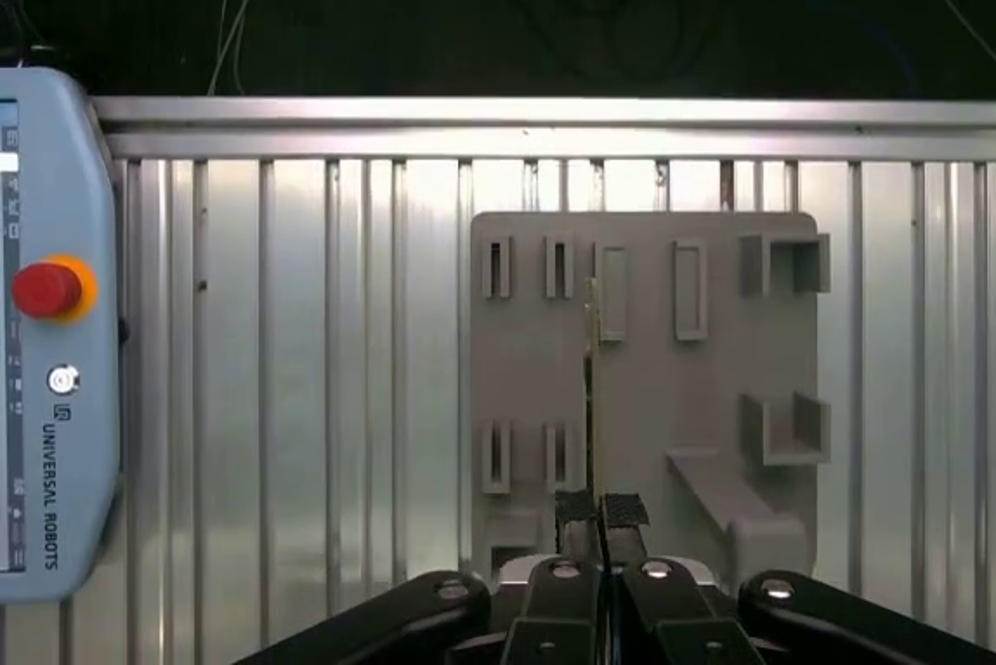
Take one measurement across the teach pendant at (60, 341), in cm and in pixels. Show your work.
Real span ≈ 29.0 cm
Endpoints: (60, 73), (60, 599)
Apparent span = 599 - 73 = 526 px
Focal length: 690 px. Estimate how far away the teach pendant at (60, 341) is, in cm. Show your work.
Depth = focal length * real span / apparent span = 690 * 29.0 / 526 = 38.0 cm
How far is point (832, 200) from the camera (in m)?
0.42
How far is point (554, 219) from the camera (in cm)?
40.9
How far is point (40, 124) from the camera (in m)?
0.38
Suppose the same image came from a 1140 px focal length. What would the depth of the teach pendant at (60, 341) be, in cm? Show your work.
Depth = focal length * real span / apparent span = 1140 * 29.0 / 526 = 62.9 cm
